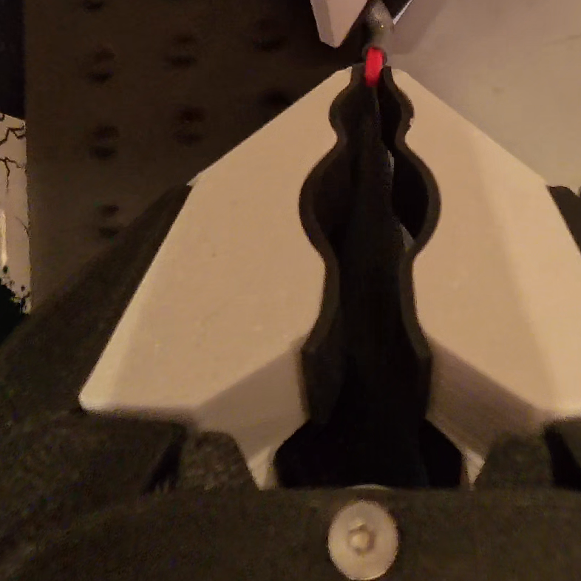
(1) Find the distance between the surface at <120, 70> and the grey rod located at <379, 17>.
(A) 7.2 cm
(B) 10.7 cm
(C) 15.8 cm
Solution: A
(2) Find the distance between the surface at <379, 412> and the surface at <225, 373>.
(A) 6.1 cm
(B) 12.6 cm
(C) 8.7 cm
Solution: C
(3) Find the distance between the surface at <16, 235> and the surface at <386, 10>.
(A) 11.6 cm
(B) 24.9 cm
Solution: A
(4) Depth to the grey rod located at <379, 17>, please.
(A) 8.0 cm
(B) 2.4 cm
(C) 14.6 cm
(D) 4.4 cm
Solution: C
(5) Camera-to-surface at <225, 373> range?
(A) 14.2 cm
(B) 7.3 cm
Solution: B
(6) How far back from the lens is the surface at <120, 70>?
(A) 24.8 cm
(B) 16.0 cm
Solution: B
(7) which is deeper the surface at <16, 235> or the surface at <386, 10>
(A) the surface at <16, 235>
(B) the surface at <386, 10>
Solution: A
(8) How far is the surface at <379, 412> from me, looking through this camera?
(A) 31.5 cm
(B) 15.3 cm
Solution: B
